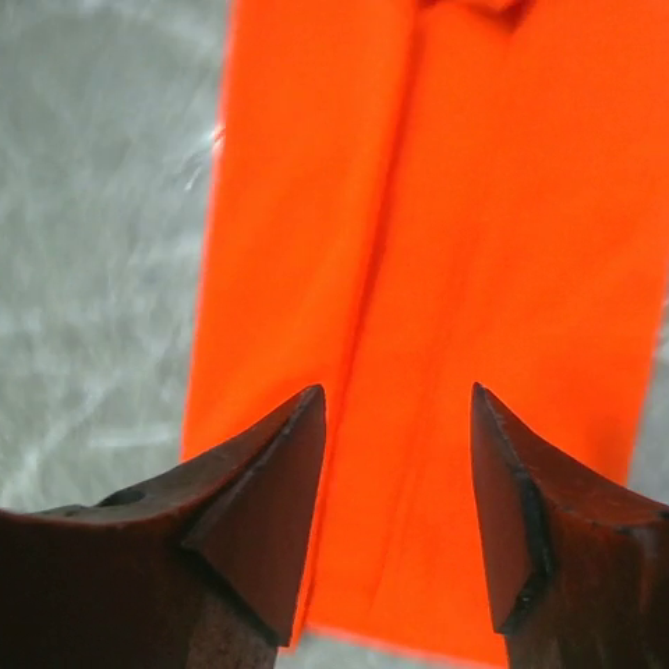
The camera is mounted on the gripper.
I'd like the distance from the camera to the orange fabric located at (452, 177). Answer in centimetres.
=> The camera's distance to the orange fabric comes out to 27.7 cm.
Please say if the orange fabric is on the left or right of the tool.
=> With respect to the fingers, the orange fabric is located on the right.
